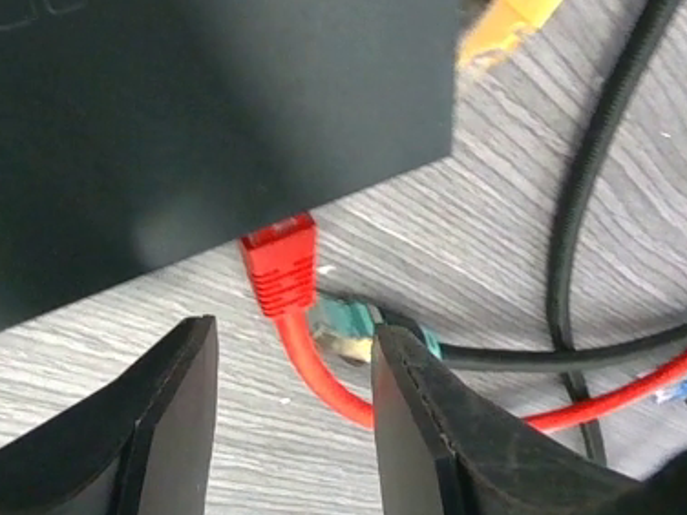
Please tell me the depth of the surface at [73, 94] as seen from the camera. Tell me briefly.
Somewhere near 0.092 m.
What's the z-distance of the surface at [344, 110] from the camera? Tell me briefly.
Somewhere near 0.114 m.
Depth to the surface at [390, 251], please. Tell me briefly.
0.183 m from the camera.
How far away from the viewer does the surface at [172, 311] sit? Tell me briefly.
It's roughly 0.162 m from the lens.
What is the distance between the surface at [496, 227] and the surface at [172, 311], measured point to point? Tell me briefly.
Straight line: 0.082 m.
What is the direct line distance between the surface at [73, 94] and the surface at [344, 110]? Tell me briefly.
Estimated: 0.039 m.
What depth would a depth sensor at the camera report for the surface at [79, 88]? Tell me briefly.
Roughly 0.092 m.
